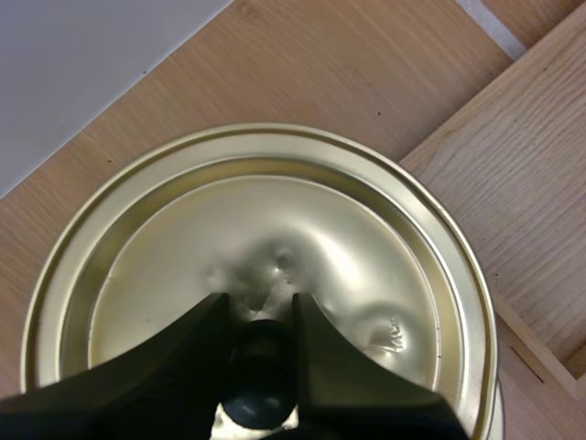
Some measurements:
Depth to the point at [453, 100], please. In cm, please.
Depth: 22.5 cm.
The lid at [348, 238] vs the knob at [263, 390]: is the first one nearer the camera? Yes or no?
No.
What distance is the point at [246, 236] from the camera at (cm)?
I'd estimate 13.4 cm.
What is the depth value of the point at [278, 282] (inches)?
Its depth is about 5.4 in.
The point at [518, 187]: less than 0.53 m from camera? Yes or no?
Yes.
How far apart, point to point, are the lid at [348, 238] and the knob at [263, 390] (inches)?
Somewhere around 2.4 in.
